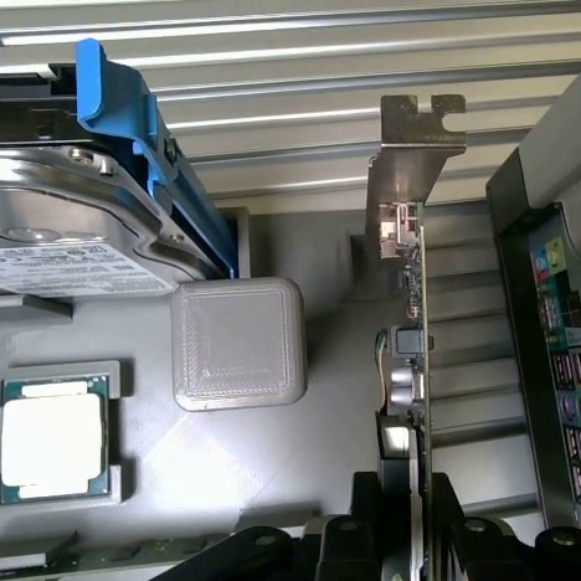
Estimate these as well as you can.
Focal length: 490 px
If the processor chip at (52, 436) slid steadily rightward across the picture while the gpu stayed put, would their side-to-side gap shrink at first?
yes
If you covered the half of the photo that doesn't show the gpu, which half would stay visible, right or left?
right
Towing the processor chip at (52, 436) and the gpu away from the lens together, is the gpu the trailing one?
yes
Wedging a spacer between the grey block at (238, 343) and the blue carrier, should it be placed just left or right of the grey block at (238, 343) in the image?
left
